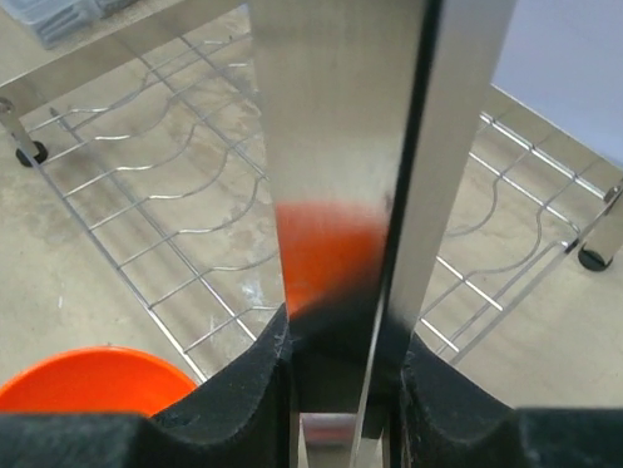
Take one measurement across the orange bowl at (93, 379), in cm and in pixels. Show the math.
Physical size ≈ 7.6 cm
Edges: (12, 378), (193, 382)
Size in the image = √((193 − 12)² + (382 − 378)²) = 181 px
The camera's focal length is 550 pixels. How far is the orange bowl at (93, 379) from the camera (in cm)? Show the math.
Distance from the camera = focal length × physical size / size in the image = 550 × 7.6 / 181 = 23.1 cm
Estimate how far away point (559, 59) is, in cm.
43.0
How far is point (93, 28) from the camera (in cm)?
53.6
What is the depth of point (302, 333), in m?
0.095
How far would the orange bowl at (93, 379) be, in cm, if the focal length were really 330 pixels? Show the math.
Distance from the camera = focal length × physical size / size in the image = 330 × 7.6 / 181 = 13.9 cm
